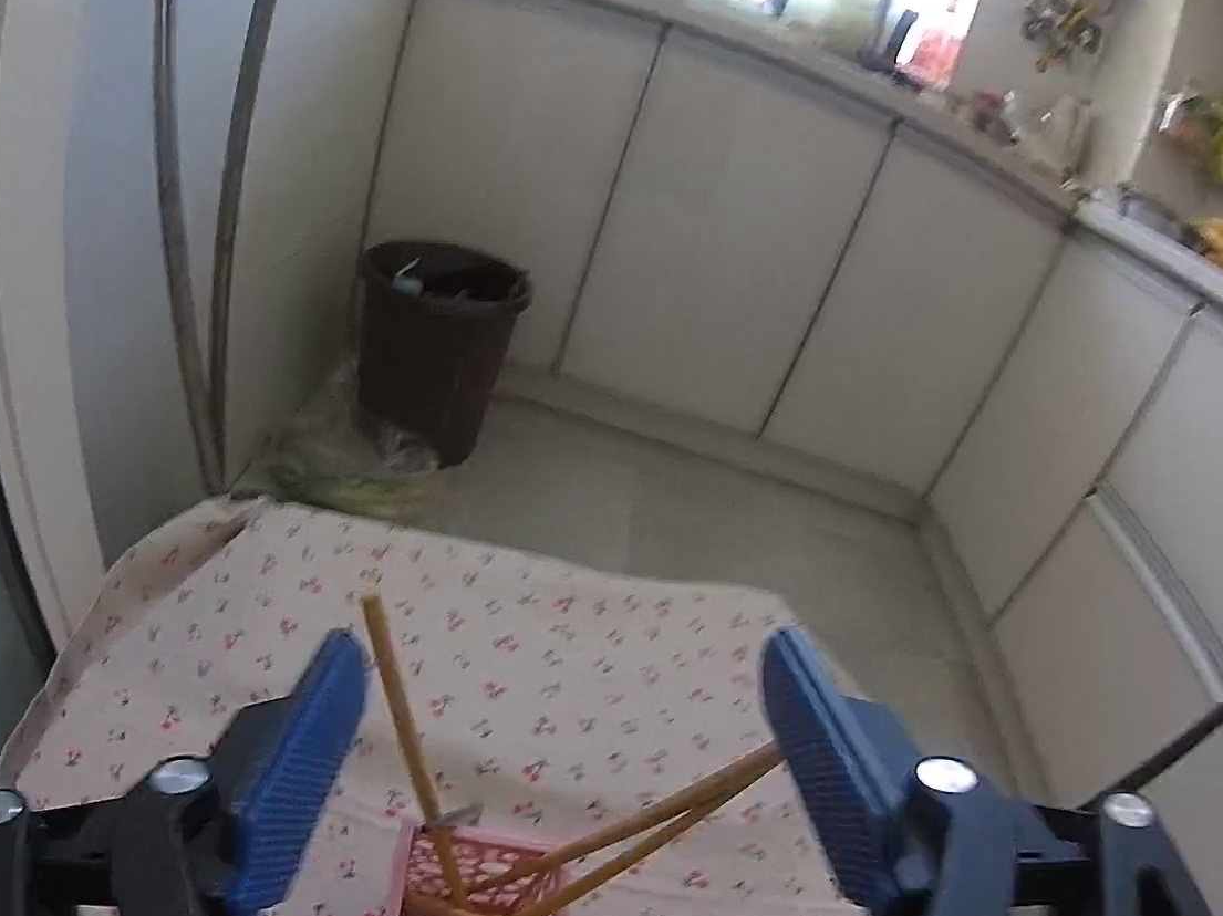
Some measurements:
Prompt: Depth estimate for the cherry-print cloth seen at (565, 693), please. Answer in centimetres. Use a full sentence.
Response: The z-distance from the camera to the cherry-print cloth seen at (565, 693) is 46.7 centimetres.

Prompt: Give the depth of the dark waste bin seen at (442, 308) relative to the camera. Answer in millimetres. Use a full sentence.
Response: Relative to the camera, the dark waste bin seen at (442, 308) sits at a depth of 884 millimetres.

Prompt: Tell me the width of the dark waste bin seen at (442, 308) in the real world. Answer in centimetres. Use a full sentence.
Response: The breadth of the dark waste bin seen at (442, 308) is about 21.4 centimetres.

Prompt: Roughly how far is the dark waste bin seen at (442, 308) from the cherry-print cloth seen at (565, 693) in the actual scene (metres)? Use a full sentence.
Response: The dark waste bin seen at (442, 308) and the cherry-print cloth seen at (565, 693) are 0.584 metres apart.

